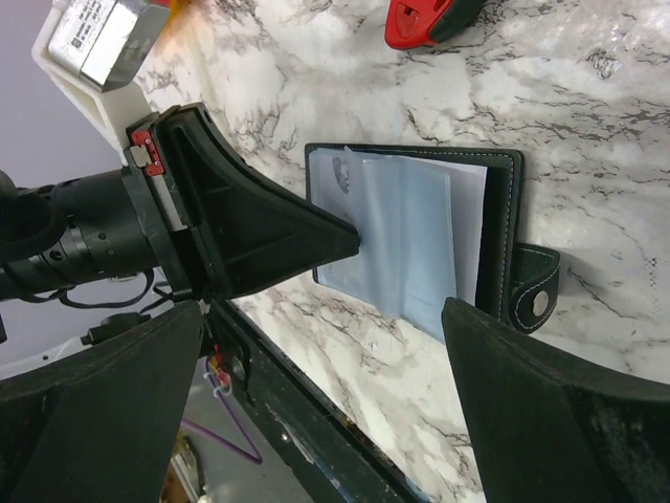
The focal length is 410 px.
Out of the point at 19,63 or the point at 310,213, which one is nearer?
the point at 310,213

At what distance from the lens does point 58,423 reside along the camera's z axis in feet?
0.232

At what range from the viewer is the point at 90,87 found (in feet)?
0.549

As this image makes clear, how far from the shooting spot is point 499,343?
97 millimetres

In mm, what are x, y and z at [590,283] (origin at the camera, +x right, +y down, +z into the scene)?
(103, 12, 166)

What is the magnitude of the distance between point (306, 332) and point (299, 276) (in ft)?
0.173

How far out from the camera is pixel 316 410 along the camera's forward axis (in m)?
0.384

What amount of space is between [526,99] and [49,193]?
0.229 metres

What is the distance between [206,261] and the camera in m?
0.217

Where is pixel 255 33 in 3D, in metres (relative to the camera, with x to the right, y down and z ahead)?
(-0.062, -0.168, 0.310)

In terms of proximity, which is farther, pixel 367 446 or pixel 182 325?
pixel 367 446

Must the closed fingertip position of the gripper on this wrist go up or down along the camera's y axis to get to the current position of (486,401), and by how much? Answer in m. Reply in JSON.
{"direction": "down", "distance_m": 0.018}

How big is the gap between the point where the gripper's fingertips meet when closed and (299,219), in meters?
0.092

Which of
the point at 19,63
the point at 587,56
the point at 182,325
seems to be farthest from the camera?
the point at 19,63

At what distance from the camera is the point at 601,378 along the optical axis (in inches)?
2.91

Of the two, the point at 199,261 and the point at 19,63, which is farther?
the point at 19,63

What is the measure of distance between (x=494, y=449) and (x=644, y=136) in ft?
0.390

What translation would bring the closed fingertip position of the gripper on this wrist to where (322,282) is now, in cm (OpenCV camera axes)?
(-0.5, 0.1, 15.5)

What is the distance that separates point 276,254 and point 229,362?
32.3 cm

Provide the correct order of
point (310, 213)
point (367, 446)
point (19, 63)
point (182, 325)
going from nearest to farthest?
point (182, 325) → point (310, 213) → point (367, 446) → point (19, 63)

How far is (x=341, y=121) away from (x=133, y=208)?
133 millimetres

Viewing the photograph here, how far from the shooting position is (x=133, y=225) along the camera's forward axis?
202 mm

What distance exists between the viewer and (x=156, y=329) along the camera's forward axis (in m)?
0.111

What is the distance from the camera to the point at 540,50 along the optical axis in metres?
0.160

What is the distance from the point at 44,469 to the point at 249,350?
1.359 feet

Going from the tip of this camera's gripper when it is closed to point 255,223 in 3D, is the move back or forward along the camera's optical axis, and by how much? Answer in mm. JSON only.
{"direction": "forward", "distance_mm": 77}

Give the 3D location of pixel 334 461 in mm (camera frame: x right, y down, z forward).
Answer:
(-3, 192, 378)
